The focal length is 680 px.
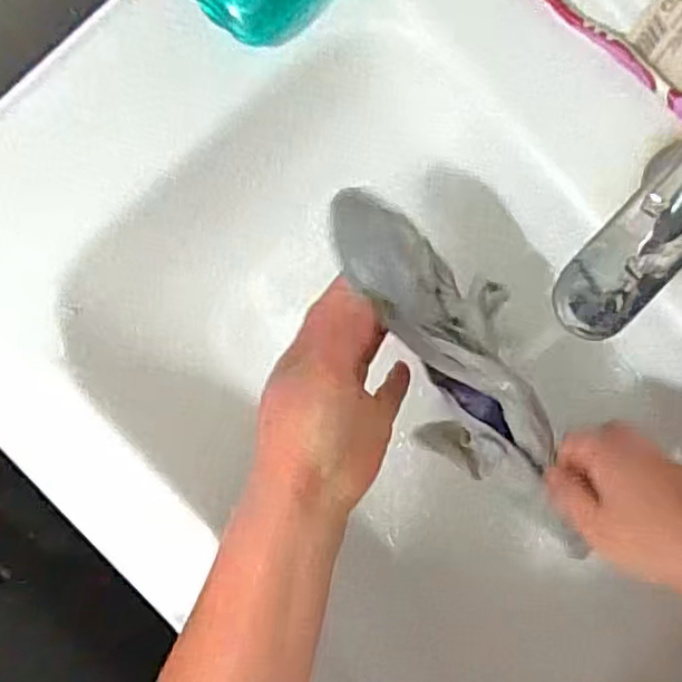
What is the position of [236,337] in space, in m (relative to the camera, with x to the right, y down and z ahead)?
(-0.070, 0.001, 0.521)

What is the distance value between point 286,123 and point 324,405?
0.203 metres

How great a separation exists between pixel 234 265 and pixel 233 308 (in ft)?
0.098

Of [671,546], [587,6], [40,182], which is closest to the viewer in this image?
[671,546]

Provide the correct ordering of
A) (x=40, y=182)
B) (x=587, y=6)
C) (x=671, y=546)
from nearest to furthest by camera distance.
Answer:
(x=671, y=546)
(x=587, y=6)
(x=40, y=182)

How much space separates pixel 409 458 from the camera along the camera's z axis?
0.498 meters

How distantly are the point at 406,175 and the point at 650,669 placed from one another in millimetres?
377

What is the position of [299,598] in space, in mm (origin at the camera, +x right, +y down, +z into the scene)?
(-20, 129, 336)

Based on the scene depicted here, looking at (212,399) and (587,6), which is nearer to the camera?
(587,6)

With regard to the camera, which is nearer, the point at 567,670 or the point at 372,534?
the point at 567,670

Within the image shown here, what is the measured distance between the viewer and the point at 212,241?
0.493 metres

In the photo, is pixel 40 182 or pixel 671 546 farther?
pixel 40 182

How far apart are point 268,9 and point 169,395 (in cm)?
25.3

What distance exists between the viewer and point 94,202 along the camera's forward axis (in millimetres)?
462

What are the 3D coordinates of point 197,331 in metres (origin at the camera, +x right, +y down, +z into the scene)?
(-0.094, -0.002, 0.512)

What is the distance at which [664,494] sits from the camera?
325mm

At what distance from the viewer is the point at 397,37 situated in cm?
45.9

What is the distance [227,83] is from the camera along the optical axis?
452mm

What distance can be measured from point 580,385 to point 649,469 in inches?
5.74

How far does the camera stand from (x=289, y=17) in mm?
441

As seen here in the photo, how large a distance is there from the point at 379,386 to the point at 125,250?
0.577ft

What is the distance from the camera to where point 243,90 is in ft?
1.500

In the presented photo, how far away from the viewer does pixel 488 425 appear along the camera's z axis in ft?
1.387
